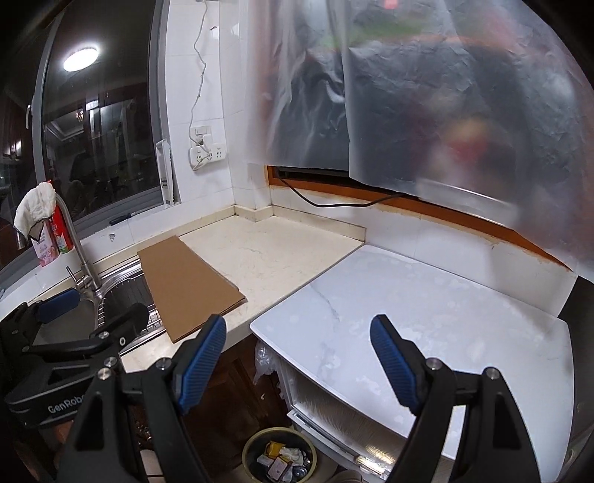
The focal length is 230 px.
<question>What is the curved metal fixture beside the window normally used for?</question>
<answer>It is a tap, normally used for running water into the sink.</answer>
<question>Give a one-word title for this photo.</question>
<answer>Kitchen</answer>
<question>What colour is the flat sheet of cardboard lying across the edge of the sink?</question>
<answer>The cardboard is brown.</answer>
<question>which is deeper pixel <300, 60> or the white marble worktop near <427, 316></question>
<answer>Pixel <300, 60> is deeper.</answer>
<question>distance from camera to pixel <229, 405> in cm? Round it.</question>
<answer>I'd estimate 45 cm.</answer>
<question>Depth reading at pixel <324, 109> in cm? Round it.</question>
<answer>Roughly 47 cm.</answer>
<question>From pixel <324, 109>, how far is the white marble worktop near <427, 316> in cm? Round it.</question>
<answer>They're about 51 cm apart.</answer>
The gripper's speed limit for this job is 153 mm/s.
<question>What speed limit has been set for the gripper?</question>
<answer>153 mm/s</answer>
